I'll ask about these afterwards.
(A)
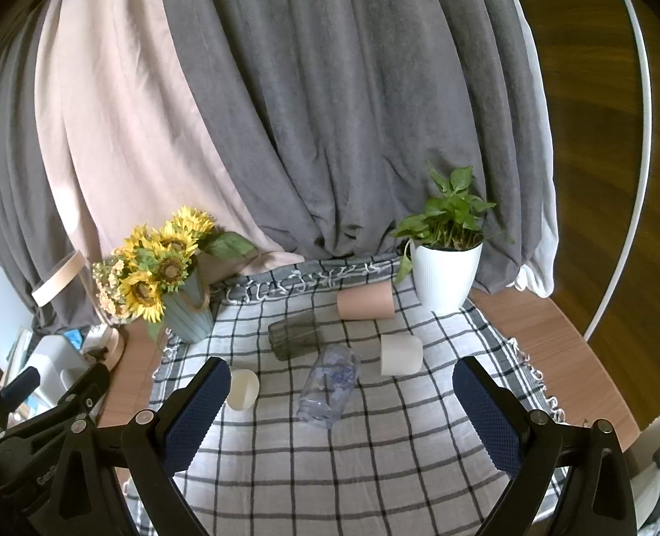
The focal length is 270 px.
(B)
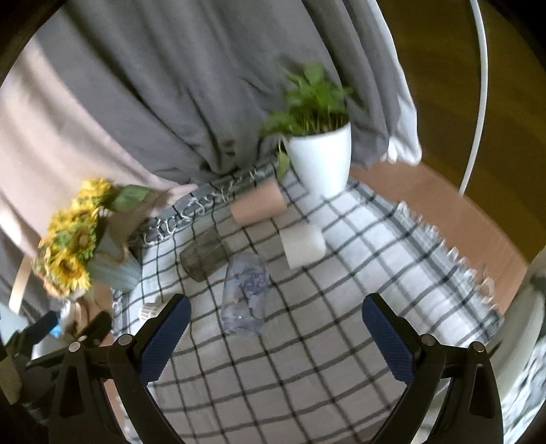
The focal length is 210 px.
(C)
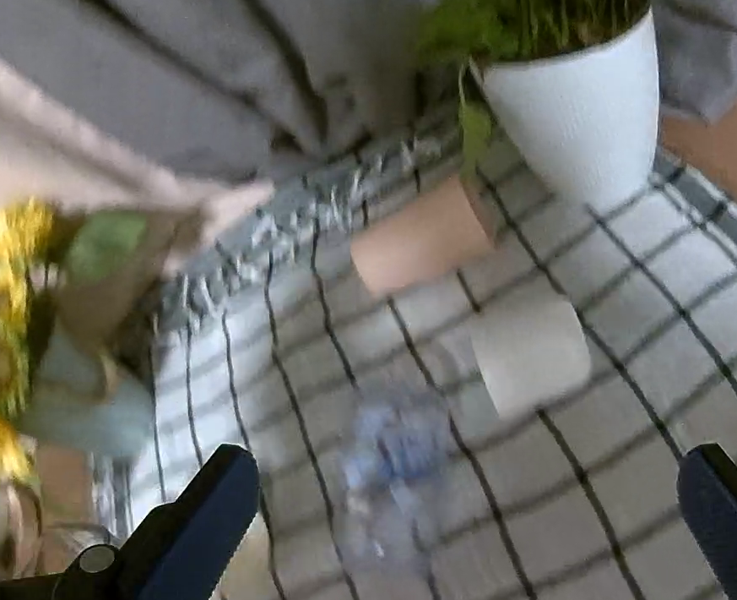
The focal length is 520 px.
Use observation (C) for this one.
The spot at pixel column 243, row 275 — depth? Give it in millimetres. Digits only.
557
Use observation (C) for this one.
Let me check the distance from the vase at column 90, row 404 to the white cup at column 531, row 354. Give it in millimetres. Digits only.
414
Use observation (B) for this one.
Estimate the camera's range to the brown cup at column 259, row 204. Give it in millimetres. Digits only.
413
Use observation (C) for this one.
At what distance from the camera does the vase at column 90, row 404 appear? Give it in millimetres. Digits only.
456
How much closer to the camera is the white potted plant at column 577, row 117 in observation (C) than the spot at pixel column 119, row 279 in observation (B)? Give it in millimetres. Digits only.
81
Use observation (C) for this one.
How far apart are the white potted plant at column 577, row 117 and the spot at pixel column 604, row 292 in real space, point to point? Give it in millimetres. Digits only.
128
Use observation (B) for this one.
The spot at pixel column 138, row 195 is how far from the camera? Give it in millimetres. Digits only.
400
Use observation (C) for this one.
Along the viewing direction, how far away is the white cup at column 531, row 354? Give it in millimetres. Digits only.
293
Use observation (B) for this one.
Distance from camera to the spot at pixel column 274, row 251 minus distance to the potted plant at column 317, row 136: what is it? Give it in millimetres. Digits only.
71
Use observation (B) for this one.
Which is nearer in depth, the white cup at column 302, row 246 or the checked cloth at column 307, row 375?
checked cloth
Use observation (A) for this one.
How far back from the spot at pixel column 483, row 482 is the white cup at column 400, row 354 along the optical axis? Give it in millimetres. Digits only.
157
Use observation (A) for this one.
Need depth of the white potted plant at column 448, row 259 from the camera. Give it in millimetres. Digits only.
432
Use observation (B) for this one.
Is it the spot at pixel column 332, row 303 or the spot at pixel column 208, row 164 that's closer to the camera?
spot at pixel column 332, row 303
